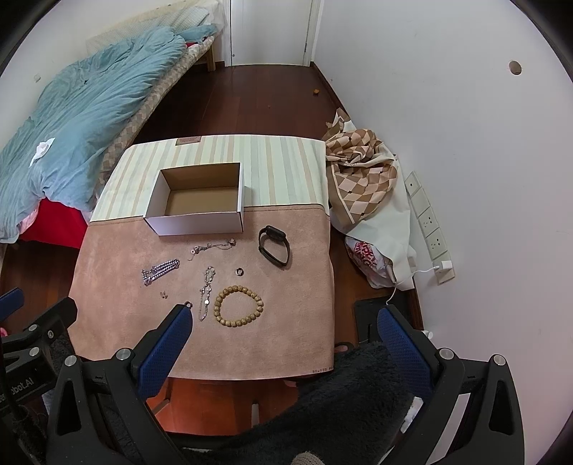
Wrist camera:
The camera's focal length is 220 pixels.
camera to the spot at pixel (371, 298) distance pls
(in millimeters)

820 mm.

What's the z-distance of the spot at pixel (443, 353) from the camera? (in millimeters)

61 mm.

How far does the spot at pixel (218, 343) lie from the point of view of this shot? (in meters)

0.324 m.

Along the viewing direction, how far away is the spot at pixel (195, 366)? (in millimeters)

301 mm.

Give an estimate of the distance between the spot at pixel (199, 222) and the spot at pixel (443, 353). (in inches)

15.0 in.

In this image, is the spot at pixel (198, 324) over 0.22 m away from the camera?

Yep.

